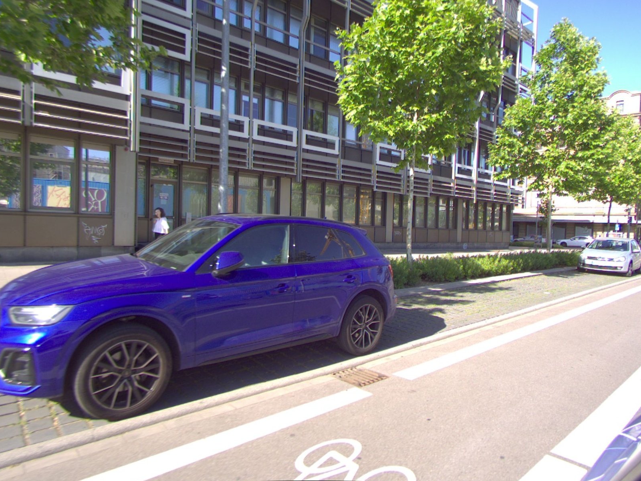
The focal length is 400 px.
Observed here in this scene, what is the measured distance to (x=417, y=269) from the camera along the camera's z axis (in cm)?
1024

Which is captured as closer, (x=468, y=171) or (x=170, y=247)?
(x=170, y=247)

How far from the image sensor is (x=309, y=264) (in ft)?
14.5

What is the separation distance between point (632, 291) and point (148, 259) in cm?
1273

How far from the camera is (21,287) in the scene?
3.25m

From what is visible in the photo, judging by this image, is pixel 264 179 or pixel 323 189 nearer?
pixel 264 179

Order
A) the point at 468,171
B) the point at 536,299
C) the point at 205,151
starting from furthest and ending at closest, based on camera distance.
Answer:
1. the point at 468,171
2. the point at 205,151
3. the point at 536,299

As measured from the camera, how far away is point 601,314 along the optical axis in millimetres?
7809

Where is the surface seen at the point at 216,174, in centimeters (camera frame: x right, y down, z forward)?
(-452, -275, 1705)

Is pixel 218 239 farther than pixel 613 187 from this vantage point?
No

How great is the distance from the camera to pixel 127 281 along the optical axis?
325 centimetres

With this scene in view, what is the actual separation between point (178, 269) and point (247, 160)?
13.4 m

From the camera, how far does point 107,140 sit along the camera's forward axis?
1179 cm

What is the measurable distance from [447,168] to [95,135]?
2168cm

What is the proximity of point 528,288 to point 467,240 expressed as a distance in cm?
1897

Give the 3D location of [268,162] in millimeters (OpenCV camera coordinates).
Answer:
(-2224, -3188, 16896)

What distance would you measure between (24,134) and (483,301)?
12.4m

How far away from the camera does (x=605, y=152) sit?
15.5m

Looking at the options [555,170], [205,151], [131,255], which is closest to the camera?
[131,255]

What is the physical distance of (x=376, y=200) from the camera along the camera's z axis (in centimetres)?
2319

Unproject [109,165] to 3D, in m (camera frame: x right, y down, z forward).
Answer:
(-6.39, -2.18, 11.90)

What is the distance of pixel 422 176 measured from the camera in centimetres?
2483

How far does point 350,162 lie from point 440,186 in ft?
24.9
